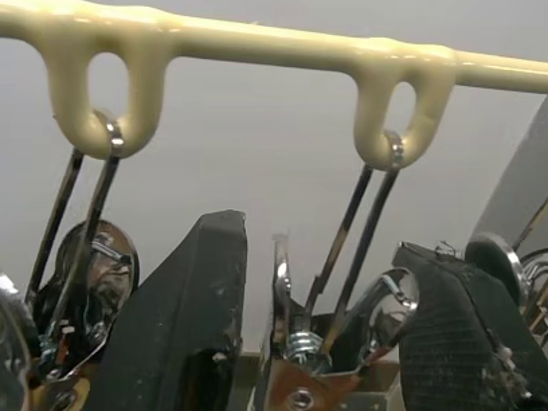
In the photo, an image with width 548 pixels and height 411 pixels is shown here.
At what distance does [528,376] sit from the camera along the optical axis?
0.06 m

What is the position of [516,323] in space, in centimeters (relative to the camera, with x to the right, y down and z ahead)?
(3.4, 1.6, 7.2)

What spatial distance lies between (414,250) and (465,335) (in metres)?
0.03

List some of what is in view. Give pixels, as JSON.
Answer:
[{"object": "metal clip", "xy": [292, 361]}]

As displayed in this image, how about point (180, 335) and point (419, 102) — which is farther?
point (419, 102)

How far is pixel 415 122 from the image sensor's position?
114 mm

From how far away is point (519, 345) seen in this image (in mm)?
68

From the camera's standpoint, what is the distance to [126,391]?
58mm

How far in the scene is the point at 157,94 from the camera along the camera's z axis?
93mm

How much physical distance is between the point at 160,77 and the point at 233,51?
0.01 meters

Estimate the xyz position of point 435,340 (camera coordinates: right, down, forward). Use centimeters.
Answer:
(2.5, 2.1, 7.9)

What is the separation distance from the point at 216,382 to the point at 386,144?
6.9 centimetres

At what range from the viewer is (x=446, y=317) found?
0.256 feet

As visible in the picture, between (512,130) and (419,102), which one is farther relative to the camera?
(512,130)

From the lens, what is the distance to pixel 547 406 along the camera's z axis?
0.06 m

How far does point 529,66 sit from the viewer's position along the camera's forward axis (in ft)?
0.40

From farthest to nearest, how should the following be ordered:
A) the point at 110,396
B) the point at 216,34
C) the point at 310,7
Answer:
the point at 310,7 > the point at 216,34 > the point at 110,396
